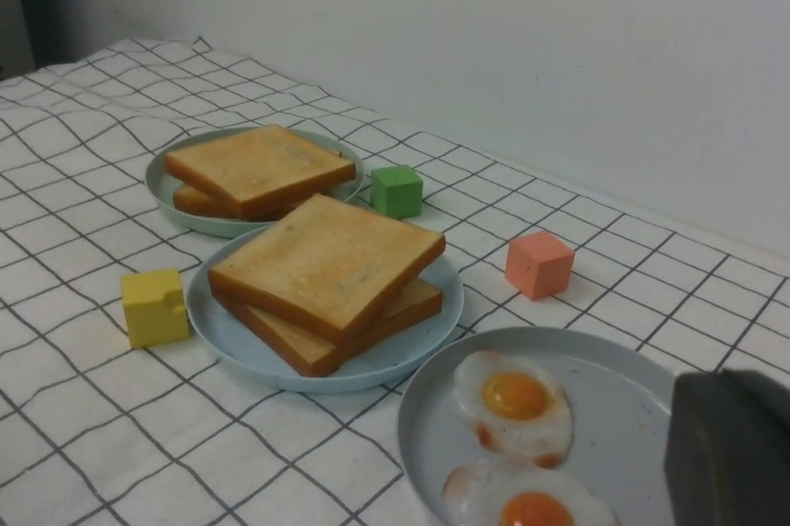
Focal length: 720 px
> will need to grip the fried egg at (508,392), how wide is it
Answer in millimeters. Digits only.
73
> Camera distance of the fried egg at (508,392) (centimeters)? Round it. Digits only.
44
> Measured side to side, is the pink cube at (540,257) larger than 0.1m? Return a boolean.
false
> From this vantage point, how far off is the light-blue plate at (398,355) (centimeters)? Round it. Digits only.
47
